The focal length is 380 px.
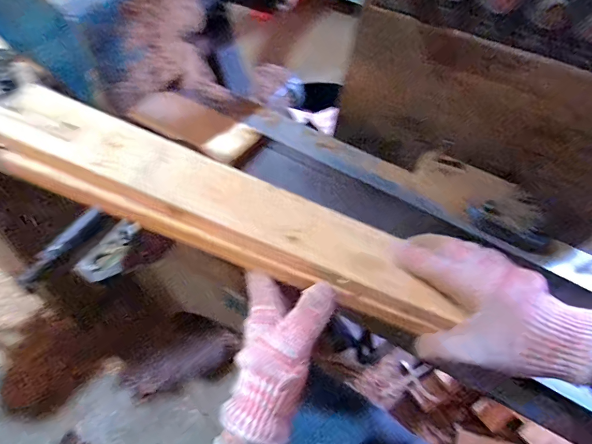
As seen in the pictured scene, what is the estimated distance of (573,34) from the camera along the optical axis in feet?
1.465

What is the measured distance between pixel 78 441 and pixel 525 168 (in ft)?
4.149

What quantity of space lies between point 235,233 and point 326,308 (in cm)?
10.9

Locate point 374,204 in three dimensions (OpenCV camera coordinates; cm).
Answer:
(11.5, -2.5, 57.0)

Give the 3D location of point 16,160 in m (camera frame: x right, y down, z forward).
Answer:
(-0.252, -0.056, 0.333)

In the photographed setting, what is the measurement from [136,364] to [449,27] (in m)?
1.203

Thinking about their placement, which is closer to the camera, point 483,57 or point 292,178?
point 483,57

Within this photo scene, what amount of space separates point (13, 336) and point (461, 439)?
1430 millimetres

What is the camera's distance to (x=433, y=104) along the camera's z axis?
589mm

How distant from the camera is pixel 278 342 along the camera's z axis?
31.9 centimetres

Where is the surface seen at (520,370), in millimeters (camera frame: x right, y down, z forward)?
(188, 124, 331)

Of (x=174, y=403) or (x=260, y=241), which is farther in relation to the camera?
(x=174, y=403)

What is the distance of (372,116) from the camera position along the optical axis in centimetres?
63.9

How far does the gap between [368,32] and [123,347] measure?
3.773 feet

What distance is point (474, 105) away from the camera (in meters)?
0.560

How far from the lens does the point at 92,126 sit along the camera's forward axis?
37.1 cm

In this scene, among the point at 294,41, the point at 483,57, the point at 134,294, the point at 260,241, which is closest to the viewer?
the point at 260,241

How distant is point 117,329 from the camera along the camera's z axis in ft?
4.022

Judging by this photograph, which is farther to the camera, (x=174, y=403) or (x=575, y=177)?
(x=174, y=403)

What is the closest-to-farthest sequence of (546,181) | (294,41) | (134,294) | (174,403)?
(546,181), (174,403), (134,294), (294,41)

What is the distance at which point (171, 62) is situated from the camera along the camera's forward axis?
0.591 m

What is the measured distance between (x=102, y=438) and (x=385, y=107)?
1.121m

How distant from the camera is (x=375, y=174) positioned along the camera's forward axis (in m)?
0.578
